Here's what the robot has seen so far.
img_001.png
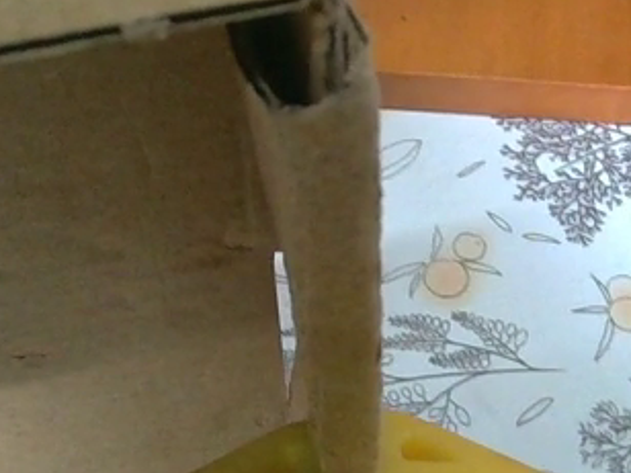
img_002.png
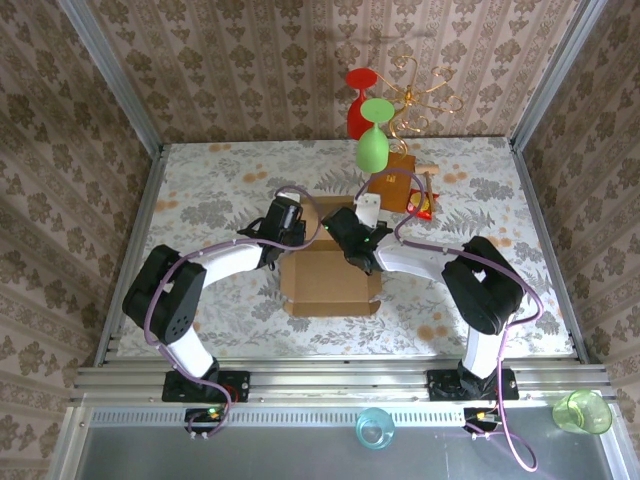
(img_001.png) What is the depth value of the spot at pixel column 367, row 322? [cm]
6.2
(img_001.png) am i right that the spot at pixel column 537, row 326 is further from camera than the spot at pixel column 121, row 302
yes
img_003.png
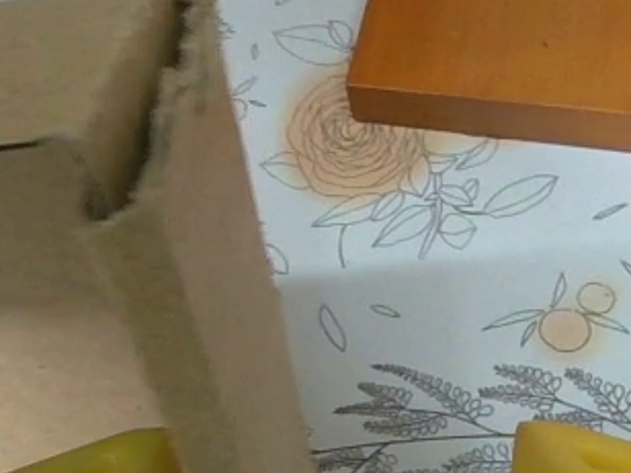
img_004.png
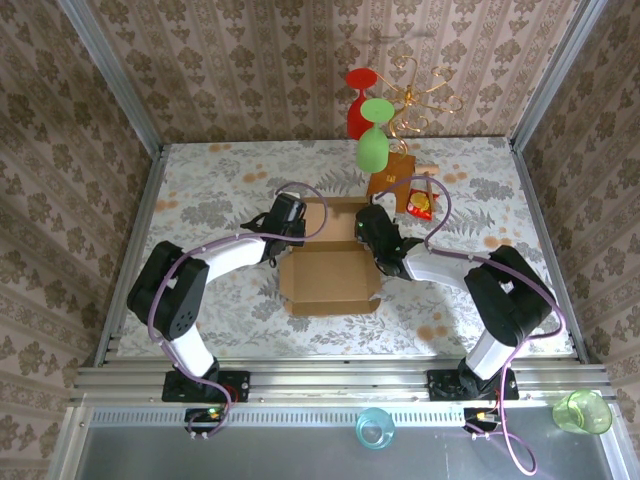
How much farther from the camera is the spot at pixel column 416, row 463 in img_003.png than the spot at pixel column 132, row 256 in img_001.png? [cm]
8.1
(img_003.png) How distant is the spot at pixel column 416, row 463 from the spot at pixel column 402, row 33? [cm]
10.9
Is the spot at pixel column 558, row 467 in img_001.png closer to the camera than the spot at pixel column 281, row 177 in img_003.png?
yes
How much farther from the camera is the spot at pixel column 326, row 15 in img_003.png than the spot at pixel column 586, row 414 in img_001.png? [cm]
4.8
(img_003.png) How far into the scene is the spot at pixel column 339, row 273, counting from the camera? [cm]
20.7
